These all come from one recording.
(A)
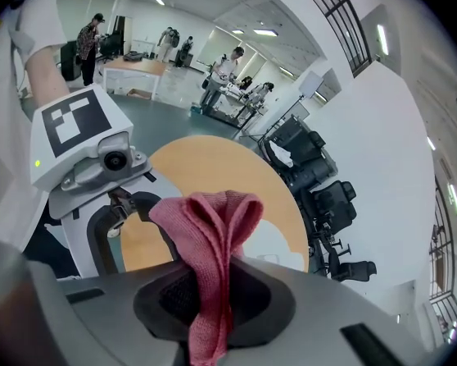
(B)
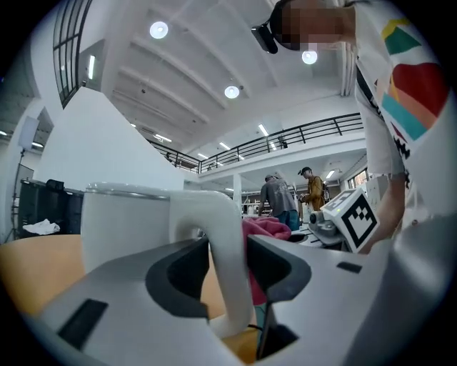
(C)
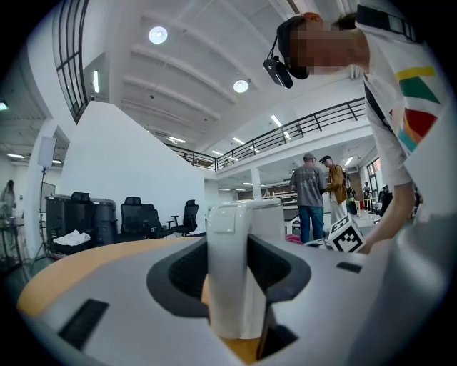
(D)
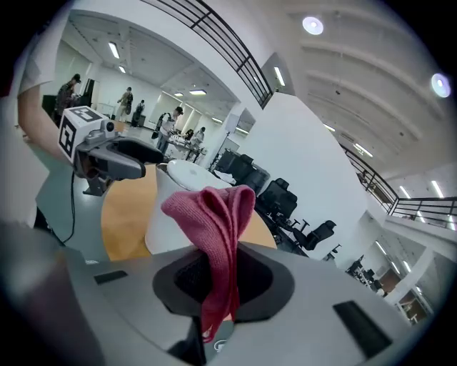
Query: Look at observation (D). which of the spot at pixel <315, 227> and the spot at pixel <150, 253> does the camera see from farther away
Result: Of the spot at pixel <315, 227> and the spot at pixel <150, 253>, the more remote from the camera is the spot at pixel <315, 227>.
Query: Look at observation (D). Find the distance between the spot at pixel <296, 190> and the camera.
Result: The estimated depth of the spot at pixel <296, 190> from the camera is 8.2 feet.
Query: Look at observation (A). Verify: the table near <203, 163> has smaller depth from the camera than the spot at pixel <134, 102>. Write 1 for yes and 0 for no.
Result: 1
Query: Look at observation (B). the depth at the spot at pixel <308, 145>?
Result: From the lens, the spot at pixel <308, 145> is about 9.6 feet away.
